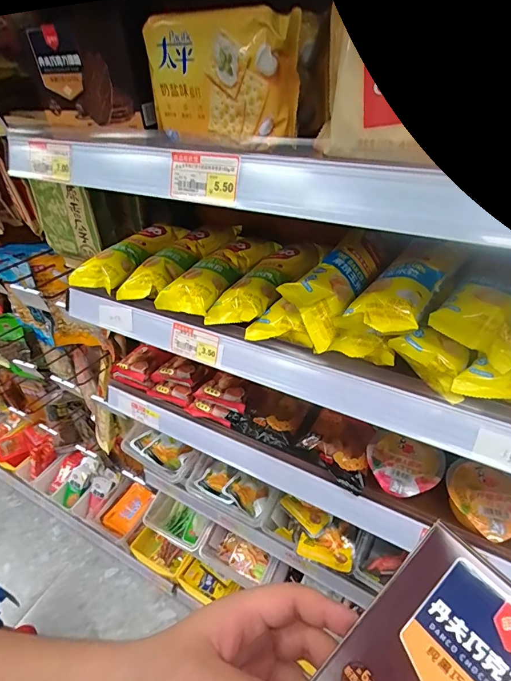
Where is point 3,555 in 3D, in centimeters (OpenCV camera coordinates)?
(-91.9, 78.6, 143.2)

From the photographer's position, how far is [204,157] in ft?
1.099

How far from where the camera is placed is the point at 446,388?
360 millimetres

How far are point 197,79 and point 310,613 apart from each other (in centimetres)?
40.8

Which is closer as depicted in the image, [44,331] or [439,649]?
[439,649]

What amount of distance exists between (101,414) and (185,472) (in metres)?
0.401

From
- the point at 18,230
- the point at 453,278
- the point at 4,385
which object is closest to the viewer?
the point at 453,278

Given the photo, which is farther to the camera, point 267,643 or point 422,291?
point 422,291

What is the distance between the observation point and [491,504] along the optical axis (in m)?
0.432

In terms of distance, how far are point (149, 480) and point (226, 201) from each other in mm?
734

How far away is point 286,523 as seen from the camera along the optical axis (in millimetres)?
713

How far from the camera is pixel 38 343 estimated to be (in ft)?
3.953

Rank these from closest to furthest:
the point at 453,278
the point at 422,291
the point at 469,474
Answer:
the point at 422,291 → the point at 453,278 → the point at 469,474

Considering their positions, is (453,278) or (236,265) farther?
(236,265)

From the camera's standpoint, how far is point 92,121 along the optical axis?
45.8 cm

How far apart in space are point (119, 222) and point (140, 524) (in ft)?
3.107

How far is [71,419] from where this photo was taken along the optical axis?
1264mm

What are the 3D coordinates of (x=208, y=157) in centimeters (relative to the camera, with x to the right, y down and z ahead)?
(-4.1, -15.7, 33.4)

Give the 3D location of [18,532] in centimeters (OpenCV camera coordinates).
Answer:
(-89.4, 72.6, 148.0)

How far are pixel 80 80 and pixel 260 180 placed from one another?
294 mm

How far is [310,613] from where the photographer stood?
24.2 centimetres

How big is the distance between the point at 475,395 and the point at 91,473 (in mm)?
1338

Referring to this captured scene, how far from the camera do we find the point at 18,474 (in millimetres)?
1420
